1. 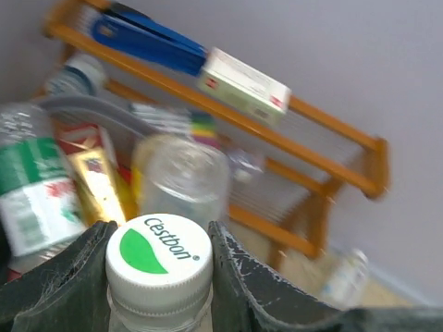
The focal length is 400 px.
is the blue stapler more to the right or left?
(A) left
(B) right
A
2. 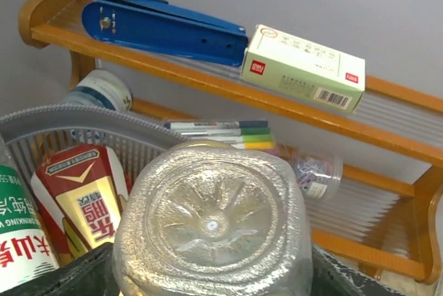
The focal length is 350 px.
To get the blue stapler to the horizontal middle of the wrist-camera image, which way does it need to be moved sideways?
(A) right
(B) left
A
